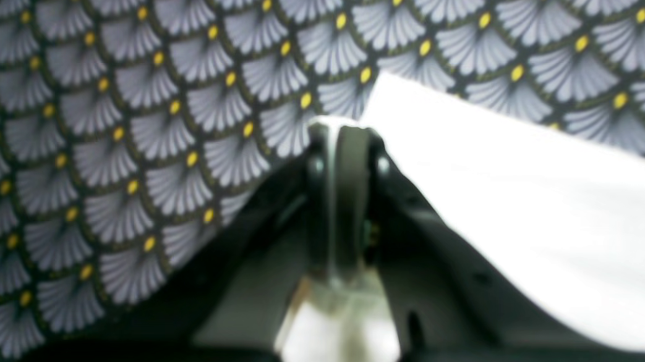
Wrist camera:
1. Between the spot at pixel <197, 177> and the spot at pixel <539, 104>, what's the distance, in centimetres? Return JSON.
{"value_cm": 14.3}
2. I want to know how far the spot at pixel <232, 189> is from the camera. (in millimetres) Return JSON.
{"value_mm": 141}
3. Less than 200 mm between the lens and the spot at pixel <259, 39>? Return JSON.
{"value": true}
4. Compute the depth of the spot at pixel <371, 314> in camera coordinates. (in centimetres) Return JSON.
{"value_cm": 11.2}
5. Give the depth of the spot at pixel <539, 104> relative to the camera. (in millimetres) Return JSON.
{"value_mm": 127}
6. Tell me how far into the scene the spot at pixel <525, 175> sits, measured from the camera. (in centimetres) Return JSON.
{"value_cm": 11.7}
